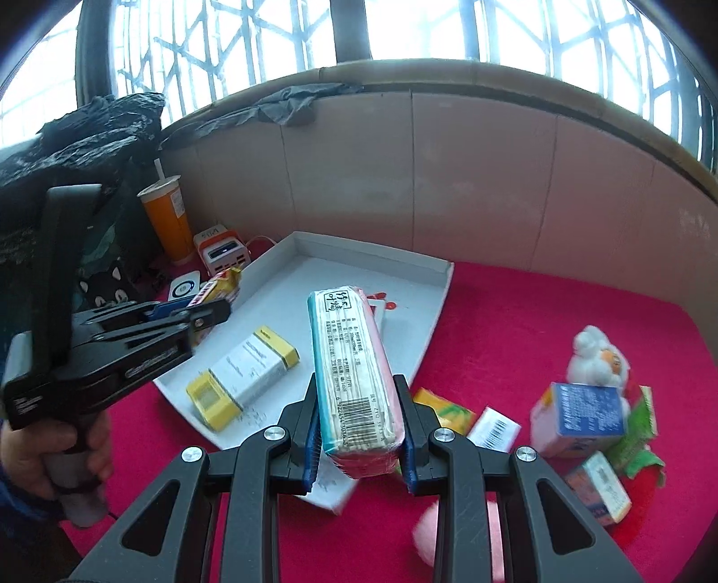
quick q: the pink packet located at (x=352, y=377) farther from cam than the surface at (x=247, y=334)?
no

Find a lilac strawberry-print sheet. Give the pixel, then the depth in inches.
lilac strawberry-print sheet not found

